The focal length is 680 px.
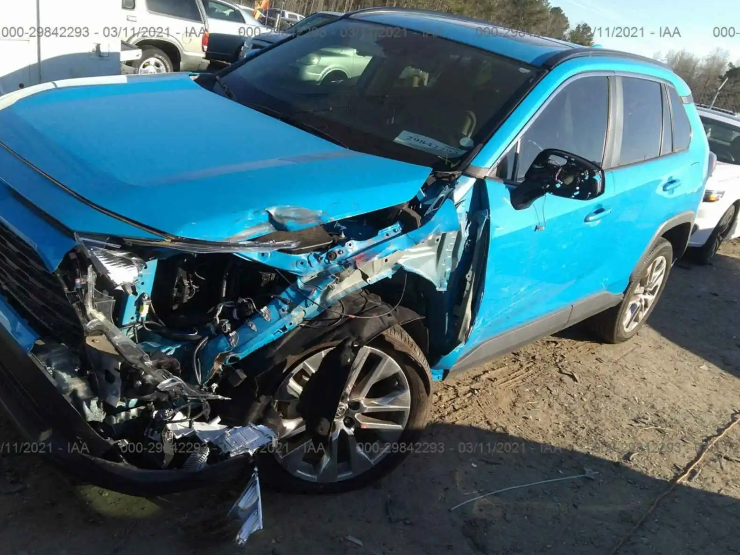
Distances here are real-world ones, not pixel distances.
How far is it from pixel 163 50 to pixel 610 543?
985 cm

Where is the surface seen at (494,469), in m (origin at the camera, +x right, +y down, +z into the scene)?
(0.67, 1.03, 3.69)

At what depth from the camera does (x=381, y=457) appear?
320cm

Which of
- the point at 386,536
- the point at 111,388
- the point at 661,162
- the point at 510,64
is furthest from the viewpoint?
the point at 661,162

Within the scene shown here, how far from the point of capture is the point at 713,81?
164 feet

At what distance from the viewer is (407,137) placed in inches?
133

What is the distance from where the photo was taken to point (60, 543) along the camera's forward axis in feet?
8.68

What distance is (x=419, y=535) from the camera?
3.09m

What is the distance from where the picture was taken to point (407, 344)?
305 cm

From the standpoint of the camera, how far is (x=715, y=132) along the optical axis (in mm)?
8621

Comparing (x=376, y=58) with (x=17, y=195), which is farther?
(x=376, y=58)

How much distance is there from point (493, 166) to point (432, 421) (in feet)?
5.09

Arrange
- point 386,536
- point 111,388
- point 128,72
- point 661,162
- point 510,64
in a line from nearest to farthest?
point 111,388, point 386,536, point 510,64, point 661,162, point 128,72

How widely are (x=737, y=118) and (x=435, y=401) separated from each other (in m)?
7.22

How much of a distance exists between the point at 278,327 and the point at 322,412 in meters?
0.55

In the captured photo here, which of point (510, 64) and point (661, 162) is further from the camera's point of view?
point (661, 162)

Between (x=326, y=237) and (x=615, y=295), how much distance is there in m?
2.84

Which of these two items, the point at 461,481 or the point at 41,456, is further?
the point at 461,481

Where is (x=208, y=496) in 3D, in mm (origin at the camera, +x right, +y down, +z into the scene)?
(-717, 971, 3006)

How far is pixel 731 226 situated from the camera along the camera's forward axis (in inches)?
338

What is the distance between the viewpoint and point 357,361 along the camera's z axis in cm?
288

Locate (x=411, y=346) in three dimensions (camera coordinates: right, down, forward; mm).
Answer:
(184, 311, 3078)

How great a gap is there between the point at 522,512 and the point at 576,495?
40 cm
